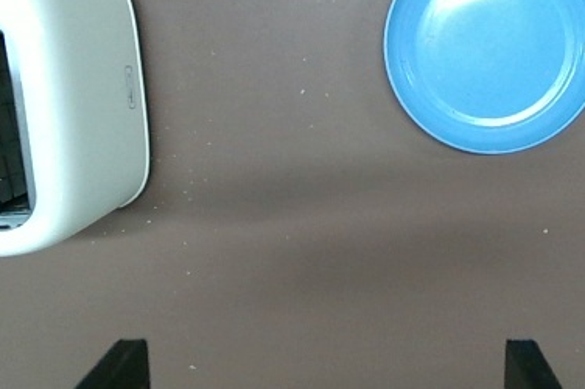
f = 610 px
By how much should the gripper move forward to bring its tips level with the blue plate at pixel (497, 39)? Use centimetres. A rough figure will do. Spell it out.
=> forty centimetres
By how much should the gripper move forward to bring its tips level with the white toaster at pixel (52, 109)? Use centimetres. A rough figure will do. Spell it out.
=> twenty-six centimetres
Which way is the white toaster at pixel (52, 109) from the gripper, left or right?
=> left
